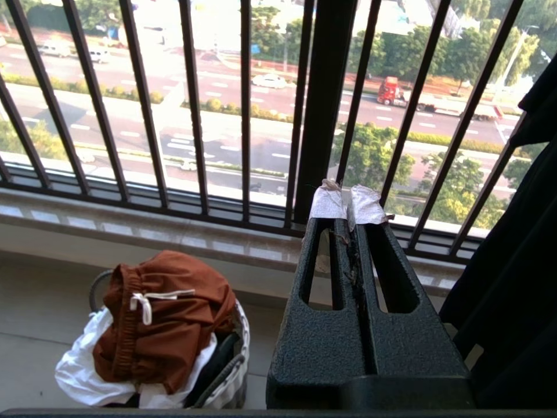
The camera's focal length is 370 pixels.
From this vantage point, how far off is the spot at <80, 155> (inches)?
~46.1 inches.
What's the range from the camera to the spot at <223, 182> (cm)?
~115.6 centimeters.
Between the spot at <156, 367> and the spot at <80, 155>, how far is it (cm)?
~70.0 centimeters.
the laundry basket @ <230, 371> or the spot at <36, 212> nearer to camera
The laundry basket @ <230, 371>.
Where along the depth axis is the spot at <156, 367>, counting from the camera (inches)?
~30.8 inches.
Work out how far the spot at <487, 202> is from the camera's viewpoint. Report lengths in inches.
~38.8 inches.
